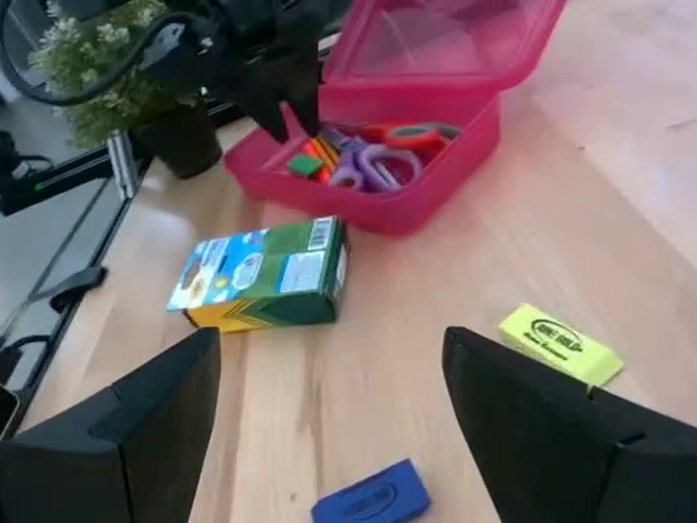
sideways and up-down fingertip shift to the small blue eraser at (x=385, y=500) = 3.1 cm to the right, 10.3 cm down
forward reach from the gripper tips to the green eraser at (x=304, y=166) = 31.8 cm
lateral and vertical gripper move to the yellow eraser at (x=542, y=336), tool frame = 10.9 cm to the right, 5.2 cm down
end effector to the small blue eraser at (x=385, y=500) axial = 5.0 cm
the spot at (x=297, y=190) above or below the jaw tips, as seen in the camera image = above
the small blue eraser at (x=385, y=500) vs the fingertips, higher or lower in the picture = lower
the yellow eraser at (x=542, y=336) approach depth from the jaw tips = 9.5 cm
